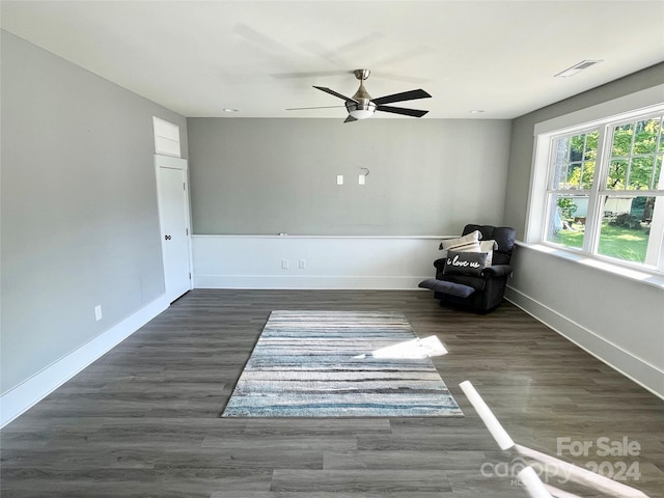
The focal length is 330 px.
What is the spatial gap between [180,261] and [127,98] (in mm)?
2132

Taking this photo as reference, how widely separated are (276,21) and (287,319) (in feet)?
9.49

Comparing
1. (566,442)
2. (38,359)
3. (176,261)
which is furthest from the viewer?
(176,261)

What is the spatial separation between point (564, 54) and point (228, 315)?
4015mm

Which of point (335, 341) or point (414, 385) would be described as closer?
point (414, 385)

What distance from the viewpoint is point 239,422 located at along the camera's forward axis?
6.97 ft

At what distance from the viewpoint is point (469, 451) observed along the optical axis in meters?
1.90

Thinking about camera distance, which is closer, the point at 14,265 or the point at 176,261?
the point at 14,265

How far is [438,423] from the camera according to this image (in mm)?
2121

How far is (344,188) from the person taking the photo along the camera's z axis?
4.95 meters

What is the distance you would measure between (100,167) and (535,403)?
4.05m

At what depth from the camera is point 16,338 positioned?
7.19ft

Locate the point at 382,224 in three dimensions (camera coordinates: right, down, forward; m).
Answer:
(0.77, -0.37, 5.04)

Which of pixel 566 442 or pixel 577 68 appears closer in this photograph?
pixel 566 442

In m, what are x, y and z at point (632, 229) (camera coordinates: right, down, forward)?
(2.69, -0.17, 2.94)

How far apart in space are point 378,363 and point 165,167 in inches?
136

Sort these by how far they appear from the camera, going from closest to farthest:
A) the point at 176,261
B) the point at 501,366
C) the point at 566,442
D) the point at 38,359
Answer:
the point at 566,442
the point at 38,359
the point at 501,366
the point at 176,261

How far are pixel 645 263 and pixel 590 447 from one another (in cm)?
180

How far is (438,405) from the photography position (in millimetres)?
2301

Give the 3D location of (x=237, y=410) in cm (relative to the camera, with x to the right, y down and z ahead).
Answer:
(-65, 110, 223)

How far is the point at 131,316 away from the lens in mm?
3463

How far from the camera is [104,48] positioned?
2373 millimetres

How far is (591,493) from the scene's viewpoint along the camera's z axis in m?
1.65
